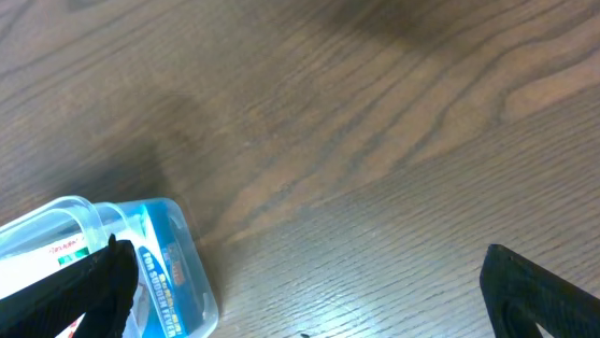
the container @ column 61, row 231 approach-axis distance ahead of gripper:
100 mm.
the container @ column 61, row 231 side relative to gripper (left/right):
Left.
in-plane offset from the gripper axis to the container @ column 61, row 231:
154 mm left and 69 mm down.
